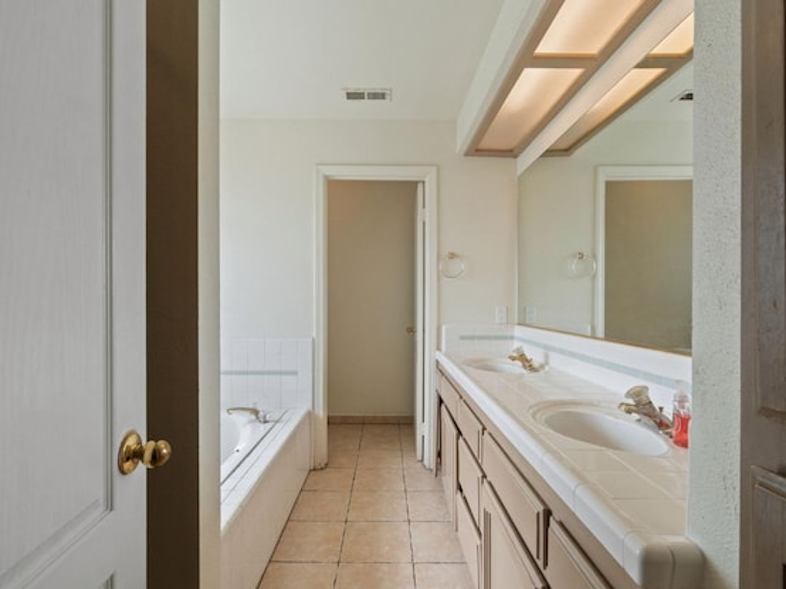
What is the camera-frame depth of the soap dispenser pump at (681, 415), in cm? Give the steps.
Edge pixels: (682, 381), (680, 447)
Physical span across the view ≈ 17.2 cm
Apparent span = √((682 − 680)² + (447 − 381)²) = 66 px
Focal length ≈ 400 px
Distance from the camera = focal length × physical span / apparent span = 400 × 17.2 / 66 = 104.2 cm
